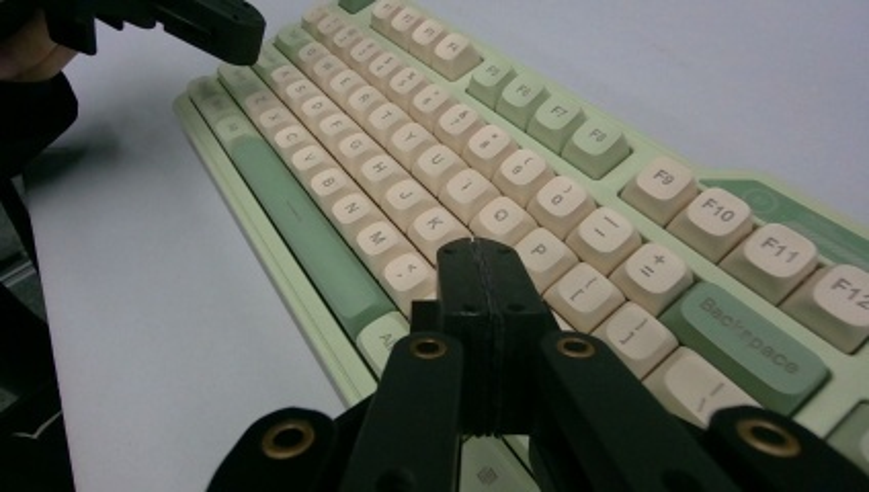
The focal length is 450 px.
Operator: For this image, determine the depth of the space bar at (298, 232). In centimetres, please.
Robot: ~17.0 centimetres.
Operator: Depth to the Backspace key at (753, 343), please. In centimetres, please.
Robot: ~11.4 centimetres.
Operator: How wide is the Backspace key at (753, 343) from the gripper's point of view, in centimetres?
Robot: ~1.7 centimetres.
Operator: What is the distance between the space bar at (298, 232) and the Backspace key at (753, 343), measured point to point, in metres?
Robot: ~0.149 metres.
